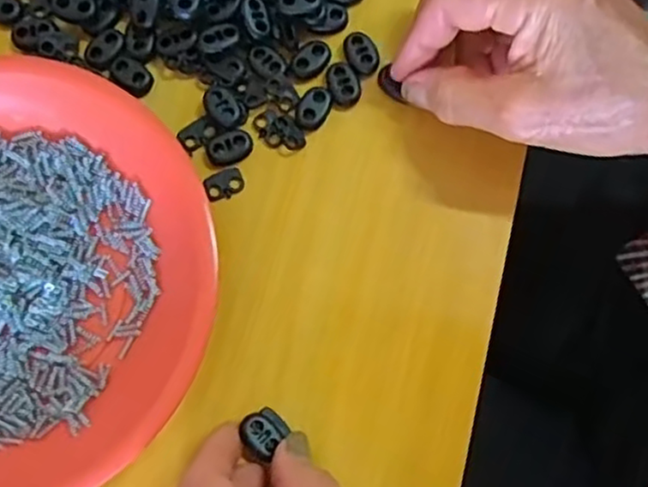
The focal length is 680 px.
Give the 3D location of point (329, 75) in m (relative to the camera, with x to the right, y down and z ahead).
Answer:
(0.003, -0.081, 0.329)

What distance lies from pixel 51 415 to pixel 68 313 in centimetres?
4.4

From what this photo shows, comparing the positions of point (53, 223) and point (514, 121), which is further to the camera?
point (53, 223)

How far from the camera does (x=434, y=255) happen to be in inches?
12.70

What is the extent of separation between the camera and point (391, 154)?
1.072ft

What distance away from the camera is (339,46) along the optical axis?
336 mm

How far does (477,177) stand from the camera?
32.7 centimetres

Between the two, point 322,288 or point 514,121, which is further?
point 322,288

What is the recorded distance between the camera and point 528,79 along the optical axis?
274 mm

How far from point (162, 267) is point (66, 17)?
5.16 inches

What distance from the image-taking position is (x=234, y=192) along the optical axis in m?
0.32

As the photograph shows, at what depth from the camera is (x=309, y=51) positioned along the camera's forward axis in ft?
1.08

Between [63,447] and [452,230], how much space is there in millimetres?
196

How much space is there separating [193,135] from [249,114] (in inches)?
1.12

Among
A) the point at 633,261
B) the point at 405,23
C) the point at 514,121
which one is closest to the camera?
the point at 514,121

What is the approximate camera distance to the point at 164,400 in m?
0.28

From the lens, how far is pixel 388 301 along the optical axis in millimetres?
321

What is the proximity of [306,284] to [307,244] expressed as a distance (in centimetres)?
1.9

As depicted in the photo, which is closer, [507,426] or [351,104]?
[351,104]

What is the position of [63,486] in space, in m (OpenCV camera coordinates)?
(-0.103, 0.096, 0.270)

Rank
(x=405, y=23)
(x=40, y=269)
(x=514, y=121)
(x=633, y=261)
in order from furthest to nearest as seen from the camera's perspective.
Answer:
(x=633, y=261) → (x=405, y=23) → (x=40, y=269) → (x=514, y=121)

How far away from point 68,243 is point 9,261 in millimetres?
26

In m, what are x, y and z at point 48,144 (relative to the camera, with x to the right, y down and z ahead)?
(-0.128, -0.046, 0.316)
